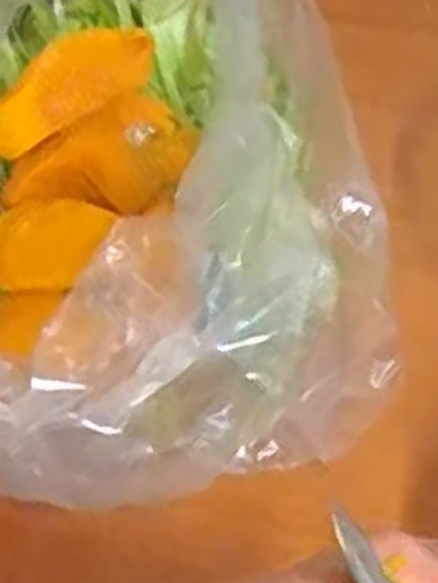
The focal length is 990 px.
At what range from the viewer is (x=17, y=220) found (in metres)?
0.389

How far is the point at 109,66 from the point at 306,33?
0.098 metres

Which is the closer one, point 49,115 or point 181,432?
point 181,432

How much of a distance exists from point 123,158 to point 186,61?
65 millimetres

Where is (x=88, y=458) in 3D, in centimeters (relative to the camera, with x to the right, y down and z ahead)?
(-4.2, 5.5, 32.0)

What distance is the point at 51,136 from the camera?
39.4 centimetres

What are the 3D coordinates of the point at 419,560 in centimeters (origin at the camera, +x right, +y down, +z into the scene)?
(4.4, 5.9, 21.8)

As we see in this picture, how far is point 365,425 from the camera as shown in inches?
14.89

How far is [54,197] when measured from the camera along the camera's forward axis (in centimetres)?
39.0

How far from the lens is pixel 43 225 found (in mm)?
386

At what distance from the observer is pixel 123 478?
1.082 feet

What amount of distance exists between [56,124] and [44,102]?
0.40 inches

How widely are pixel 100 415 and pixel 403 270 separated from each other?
185 mm

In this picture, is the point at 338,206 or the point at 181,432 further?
the point at 338,206

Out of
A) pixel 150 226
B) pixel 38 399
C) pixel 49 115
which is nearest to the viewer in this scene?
pixel 38 399

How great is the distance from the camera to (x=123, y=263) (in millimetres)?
312

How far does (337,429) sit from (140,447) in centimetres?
8.6

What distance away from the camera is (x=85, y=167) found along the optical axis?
1.276 ft

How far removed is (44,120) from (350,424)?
0.166 m

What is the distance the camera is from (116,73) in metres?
0.407

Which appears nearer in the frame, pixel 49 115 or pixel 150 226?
pixel 150 226

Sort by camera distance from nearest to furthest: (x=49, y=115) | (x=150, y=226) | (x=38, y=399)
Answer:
1. (x=38, y=399)
2. (x=150, y=226)
3. (x=49, y=115)

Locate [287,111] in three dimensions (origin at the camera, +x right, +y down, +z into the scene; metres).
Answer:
(0.029, -0.077, 0.451)
